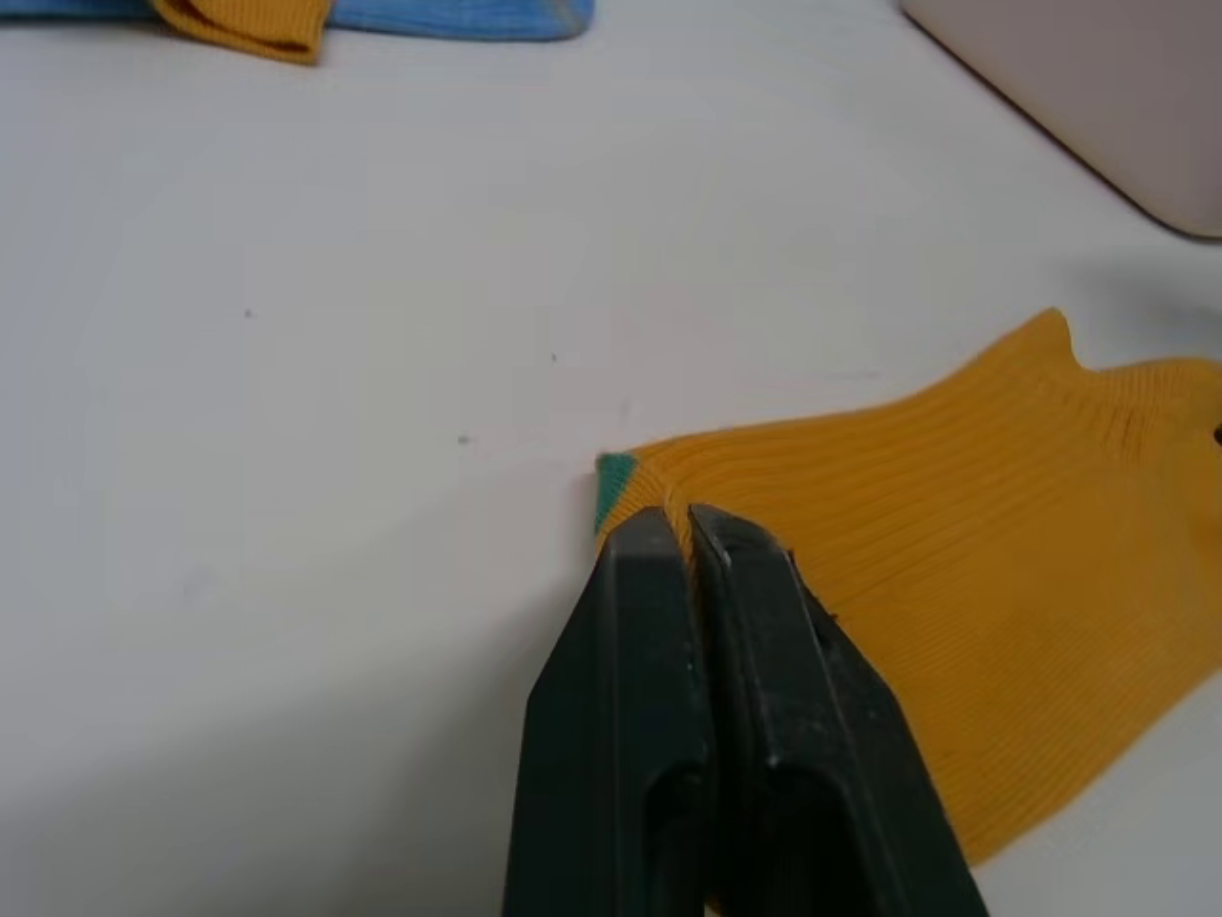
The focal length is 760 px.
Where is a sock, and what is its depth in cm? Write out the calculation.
Pixel: (1007, 530)
Opposite edges: (896, 403), (1033, 825)
Apparent size = √((1033 - 896)² + (825 - 403)²) = 444 px
Actual size ≈ 7.7 cm
Distance from the camera = focal length × actual size / apparent size = 760 × 7.7 / 444 = 13.2 cm
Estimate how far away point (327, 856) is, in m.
0.085
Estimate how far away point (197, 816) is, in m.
0.083
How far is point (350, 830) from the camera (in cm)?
8.7
